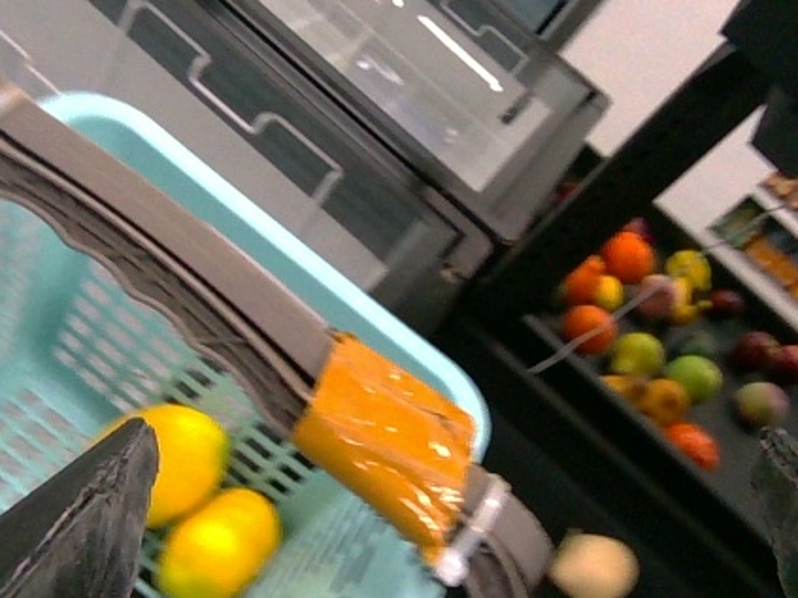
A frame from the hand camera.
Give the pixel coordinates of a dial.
I can't find the dial in this picture.
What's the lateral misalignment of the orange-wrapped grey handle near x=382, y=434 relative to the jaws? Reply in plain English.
Roughly 1.1 centimeters left.
